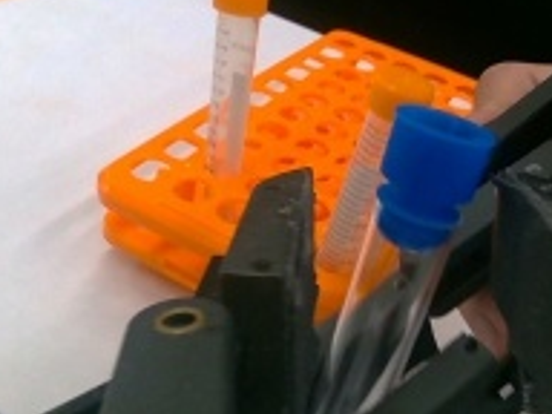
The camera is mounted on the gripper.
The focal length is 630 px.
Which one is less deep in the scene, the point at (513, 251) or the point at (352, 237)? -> the point at (513, 251)
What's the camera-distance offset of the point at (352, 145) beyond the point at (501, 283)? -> about 218 millimetres
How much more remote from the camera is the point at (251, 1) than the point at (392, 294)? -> about 138 millimetres
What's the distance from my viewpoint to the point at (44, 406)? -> about 236 millimetres
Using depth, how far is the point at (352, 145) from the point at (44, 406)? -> about 181 millimetres
